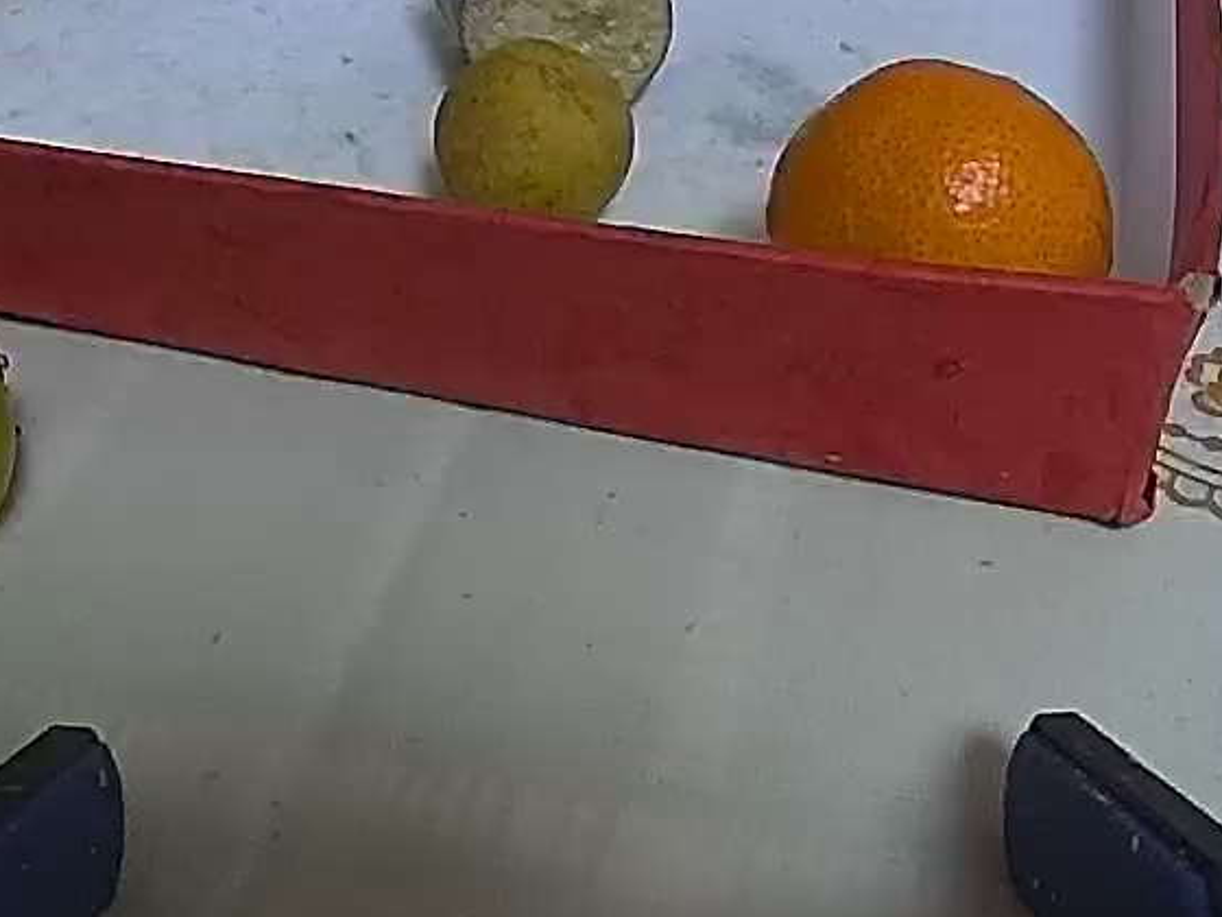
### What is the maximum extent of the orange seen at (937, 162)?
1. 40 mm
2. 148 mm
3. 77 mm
1.

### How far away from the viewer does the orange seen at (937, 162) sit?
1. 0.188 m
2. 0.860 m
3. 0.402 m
1.

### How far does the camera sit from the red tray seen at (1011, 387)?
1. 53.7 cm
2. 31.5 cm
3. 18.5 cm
3.

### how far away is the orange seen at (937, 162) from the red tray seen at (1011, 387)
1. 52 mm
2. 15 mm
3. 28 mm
3.

